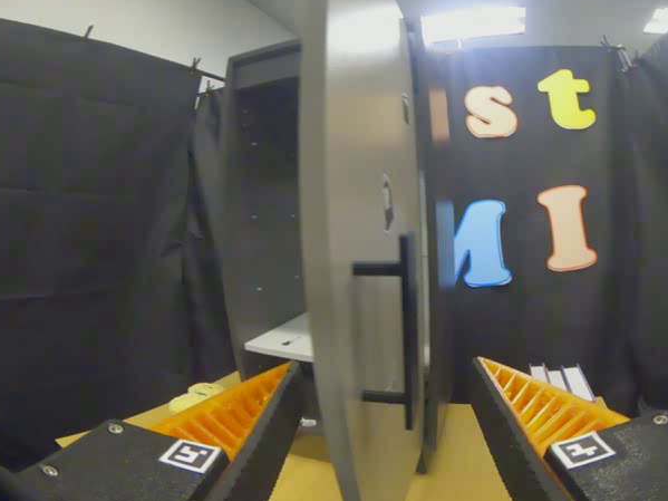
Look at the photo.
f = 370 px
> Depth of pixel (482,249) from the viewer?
35 in from the camera.
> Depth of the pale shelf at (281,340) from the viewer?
28 in from the camera.
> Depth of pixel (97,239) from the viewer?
42 in from the camera.
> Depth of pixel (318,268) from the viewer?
6 in from the camera.
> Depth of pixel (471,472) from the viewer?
22 in from the camera.
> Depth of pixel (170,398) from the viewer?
47 in from the camera.
